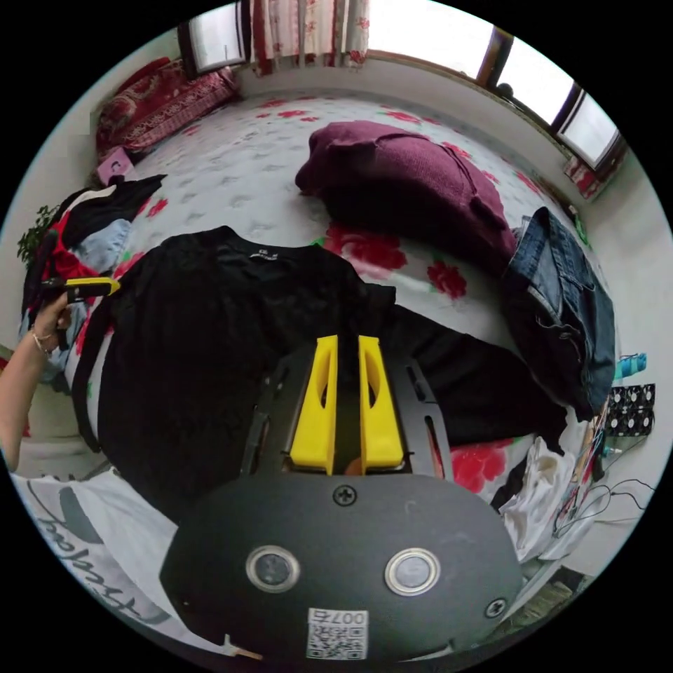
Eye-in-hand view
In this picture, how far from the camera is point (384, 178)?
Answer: Roughly 254 millimetres.
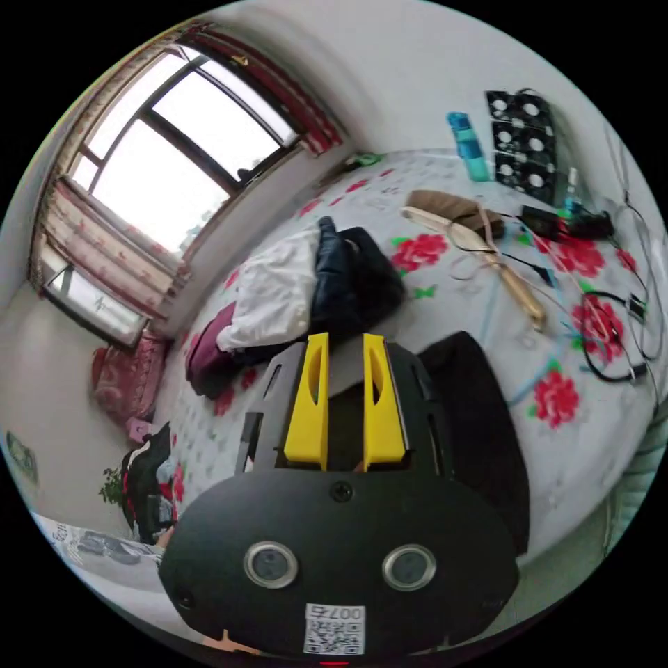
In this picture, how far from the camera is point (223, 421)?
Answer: Roughly 625 millimetres.
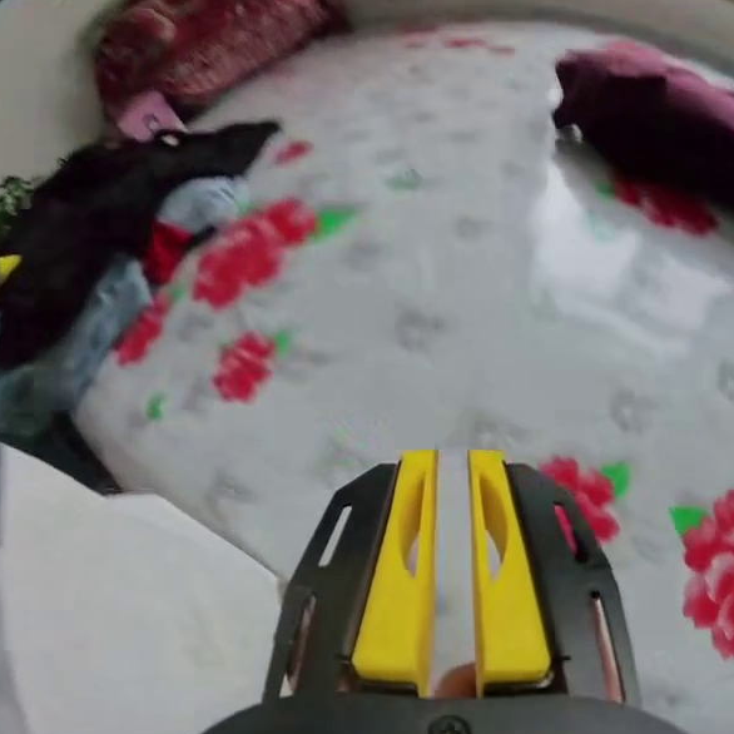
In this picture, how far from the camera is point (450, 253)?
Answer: Roughly 400 millimetres.
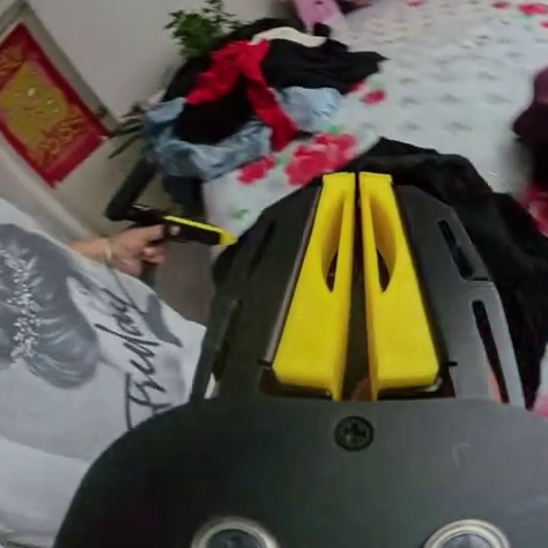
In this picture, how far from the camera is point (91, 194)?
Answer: Roughly 2731 millimetres.
